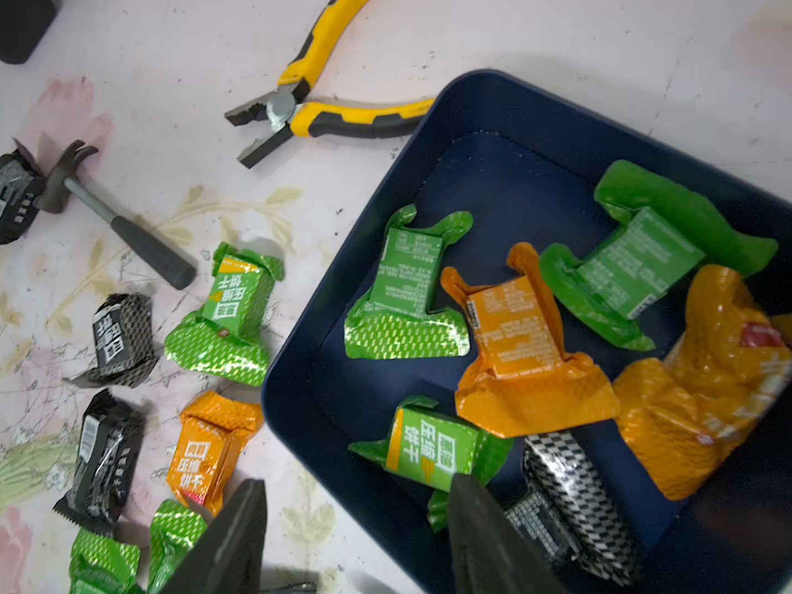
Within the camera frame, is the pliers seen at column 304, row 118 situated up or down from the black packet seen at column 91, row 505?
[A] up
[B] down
A
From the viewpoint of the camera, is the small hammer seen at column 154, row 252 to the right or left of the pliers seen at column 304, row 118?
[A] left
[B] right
A
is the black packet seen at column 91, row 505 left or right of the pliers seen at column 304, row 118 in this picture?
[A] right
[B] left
B
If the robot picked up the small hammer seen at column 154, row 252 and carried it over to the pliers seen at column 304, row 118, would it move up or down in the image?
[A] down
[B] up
B
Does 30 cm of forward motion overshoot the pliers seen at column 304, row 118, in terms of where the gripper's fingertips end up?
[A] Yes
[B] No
A
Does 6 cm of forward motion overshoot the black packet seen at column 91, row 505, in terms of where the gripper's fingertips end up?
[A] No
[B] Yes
A
